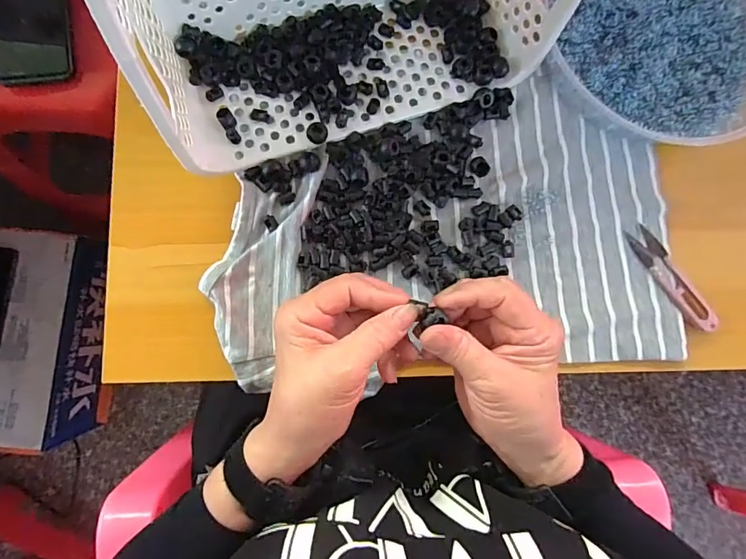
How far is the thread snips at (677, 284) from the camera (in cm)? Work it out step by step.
Edges: (637, 228), (714, 331)
Real size ≈ 10.8 cm
Size in the image = √((714 - 637)² + (331 - 228)²) = 129 px
Focal length ≈ 460 px
Depth = focal length · real size / size in the image = 460 · 10.8 / 129 = 38.5 cm
